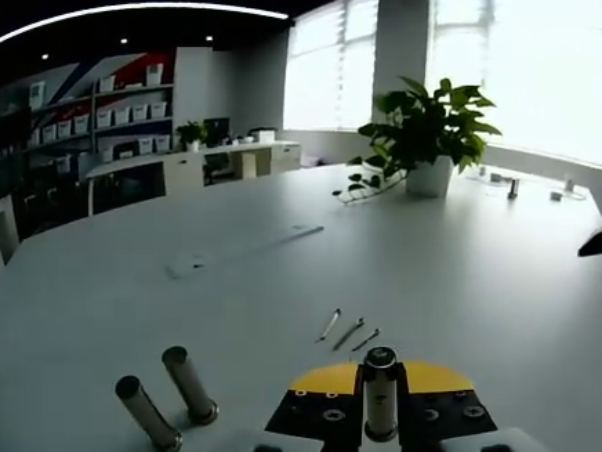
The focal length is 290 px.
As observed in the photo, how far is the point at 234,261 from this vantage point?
0.439 meters

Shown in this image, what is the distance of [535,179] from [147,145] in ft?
16.605

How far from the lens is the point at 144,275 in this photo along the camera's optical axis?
404 millimetres

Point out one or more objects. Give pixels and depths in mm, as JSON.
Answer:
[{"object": "held pin", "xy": [380, 400], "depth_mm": 103}]

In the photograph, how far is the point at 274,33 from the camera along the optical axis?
156.74 inches

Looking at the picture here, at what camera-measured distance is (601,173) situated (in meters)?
1.206

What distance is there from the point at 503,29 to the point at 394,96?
1977 mm

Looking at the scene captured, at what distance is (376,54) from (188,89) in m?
3.406

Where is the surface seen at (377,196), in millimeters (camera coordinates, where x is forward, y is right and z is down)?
(776, 208, -80)

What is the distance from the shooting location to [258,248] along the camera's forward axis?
48.7 cm

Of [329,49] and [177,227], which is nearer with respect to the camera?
[177,227]

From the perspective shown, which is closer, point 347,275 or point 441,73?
point 347,275

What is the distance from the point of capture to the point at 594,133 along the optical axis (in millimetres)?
1202

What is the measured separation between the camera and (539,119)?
154.7 centimetres

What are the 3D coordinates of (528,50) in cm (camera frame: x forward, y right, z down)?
(144.7, 163.5, -143.1)

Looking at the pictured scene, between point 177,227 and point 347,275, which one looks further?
point 177,227

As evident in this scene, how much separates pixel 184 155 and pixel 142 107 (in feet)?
8.284

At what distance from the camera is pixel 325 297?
337mm
